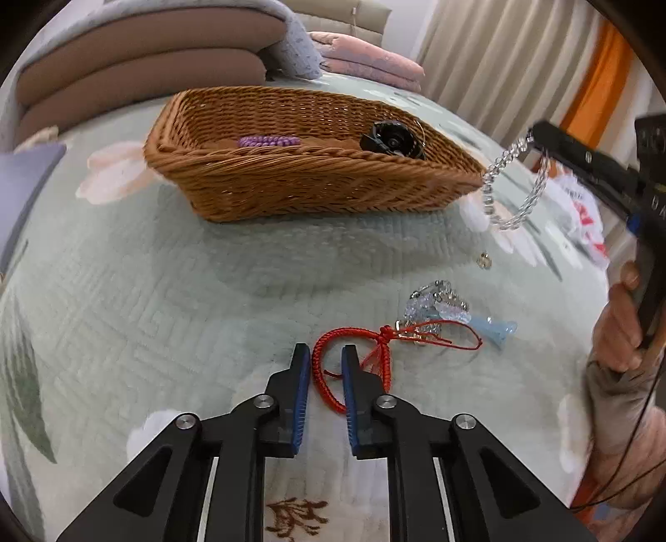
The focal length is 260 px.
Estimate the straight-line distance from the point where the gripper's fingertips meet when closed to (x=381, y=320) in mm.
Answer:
39

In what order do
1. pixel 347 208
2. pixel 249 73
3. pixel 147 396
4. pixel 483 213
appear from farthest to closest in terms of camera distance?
pixel 249 73 > pixel 483 213 > pixel 347 208 > pixel 147 396

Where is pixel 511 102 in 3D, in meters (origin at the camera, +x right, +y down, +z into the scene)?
(1.195, -1.191, 1.021)

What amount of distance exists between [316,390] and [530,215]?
0.509 meters

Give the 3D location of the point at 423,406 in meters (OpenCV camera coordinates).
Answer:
(0.052, 0.065, 0.122)

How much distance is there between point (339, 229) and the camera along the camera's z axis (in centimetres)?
18.5

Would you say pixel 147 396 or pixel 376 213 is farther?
pixel 376 213

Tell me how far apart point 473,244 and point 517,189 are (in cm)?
41.9

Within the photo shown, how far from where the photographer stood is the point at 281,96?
0.222m

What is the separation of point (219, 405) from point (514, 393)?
0.188 m

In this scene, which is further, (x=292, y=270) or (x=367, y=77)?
(x=367, y=77)

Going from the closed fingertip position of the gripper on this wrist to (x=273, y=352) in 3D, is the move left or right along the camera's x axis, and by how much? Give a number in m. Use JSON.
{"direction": "left", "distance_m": 0.027}

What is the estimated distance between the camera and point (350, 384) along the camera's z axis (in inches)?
3.65

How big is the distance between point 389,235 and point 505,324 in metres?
0.118

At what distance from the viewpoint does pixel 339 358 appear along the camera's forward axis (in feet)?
0.422

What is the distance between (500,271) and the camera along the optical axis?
216mm

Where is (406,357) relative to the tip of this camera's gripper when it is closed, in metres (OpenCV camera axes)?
(0.045, 0.006, 0.007)

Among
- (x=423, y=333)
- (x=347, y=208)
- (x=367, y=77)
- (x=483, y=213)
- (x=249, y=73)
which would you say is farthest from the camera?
(x=367, y=77)

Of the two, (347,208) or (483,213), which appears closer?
(347,208)

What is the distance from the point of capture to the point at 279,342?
0.411ft

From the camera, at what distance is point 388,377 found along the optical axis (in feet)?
0.410

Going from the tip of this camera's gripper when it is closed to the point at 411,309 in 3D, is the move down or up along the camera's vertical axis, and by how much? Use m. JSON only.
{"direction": "up", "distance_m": 0.020}

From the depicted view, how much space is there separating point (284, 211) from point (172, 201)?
91 millimetres

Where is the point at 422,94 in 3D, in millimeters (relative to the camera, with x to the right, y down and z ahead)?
(787, -1603, 1610)

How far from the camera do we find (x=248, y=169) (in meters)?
0.106

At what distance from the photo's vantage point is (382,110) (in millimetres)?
277

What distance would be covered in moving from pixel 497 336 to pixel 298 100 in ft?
0.976
